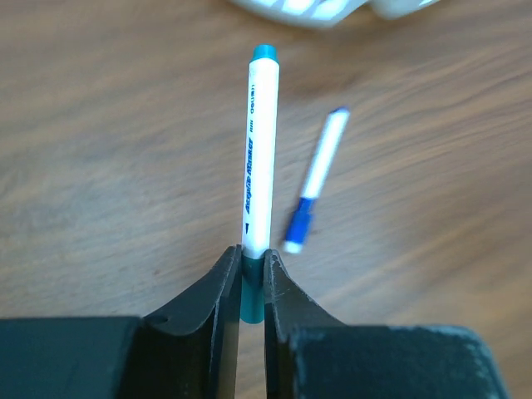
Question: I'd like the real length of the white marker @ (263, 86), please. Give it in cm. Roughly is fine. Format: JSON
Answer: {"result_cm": 12}

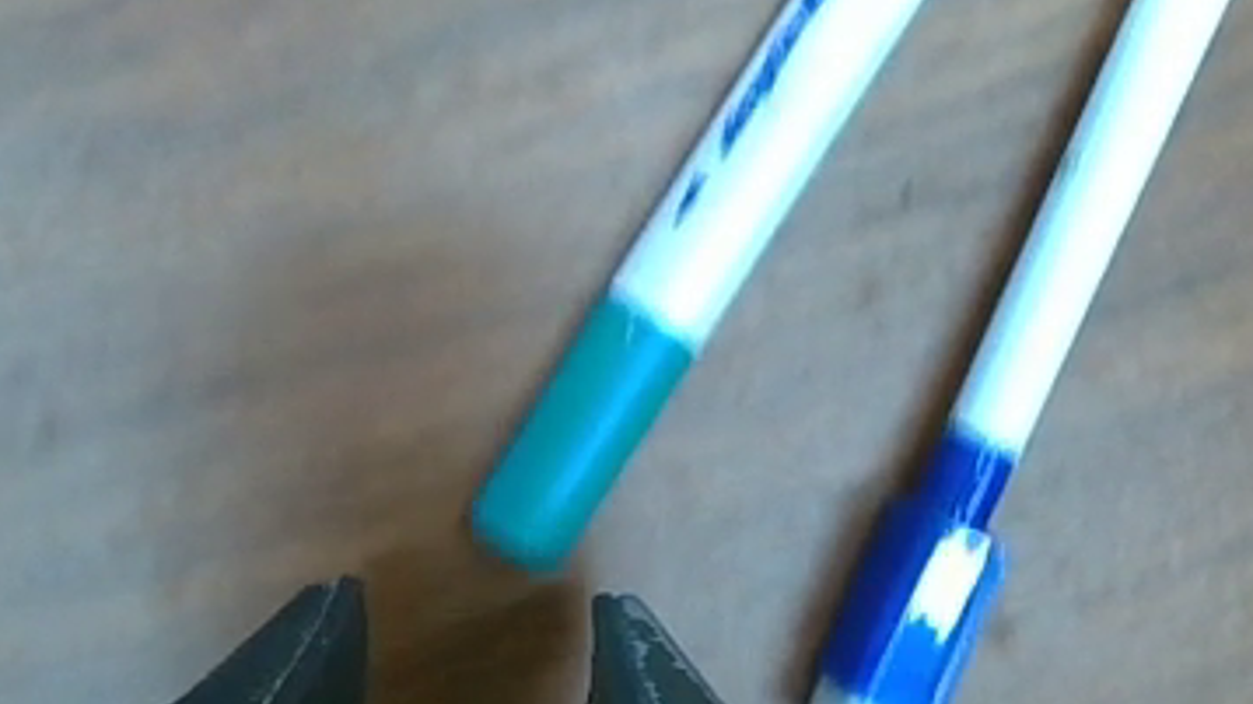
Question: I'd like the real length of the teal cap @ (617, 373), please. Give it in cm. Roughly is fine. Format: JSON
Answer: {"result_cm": 3}

